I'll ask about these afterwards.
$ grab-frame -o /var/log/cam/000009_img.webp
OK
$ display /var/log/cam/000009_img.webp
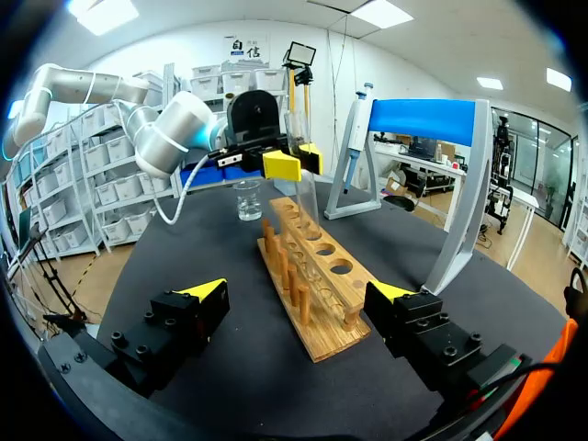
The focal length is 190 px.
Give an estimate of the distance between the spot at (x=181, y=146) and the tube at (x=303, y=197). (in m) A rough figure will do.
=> ~0.3 m.
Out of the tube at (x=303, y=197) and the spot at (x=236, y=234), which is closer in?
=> The tube at (x=303, y=197).
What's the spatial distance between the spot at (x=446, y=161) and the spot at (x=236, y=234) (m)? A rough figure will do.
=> ~2.0 m.
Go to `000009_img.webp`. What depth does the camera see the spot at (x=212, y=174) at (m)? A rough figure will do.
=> ~1.7 m.
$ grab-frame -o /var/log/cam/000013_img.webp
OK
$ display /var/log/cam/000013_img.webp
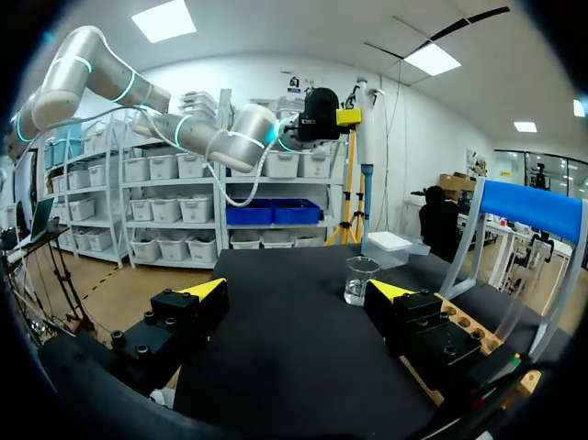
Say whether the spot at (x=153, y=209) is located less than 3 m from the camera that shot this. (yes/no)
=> Yes.
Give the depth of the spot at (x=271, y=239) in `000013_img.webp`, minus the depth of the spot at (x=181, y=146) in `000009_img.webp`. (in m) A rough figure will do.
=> 1.7 m.
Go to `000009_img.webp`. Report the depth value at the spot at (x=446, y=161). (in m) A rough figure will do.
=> ~1.4 m.
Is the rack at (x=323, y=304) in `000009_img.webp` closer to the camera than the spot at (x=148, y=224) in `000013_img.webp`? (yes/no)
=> Yes.
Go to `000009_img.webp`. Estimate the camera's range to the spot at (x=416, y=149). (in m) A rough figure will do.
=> ~1.8 m.
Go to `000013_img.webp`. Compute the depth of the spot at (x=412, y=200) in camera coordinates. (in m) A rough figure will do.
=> ~2.1 m.
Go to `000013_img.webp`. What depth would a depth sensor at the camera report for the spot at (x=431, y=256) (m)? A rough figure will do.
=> ~0.5 m.
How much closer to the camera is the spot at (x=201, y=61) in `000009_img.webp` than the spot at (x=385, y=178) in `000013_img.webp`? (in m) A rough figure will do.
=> 0.9 m.
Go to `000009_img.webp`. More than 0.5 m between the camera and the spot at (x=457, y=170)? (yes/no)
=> Yes.
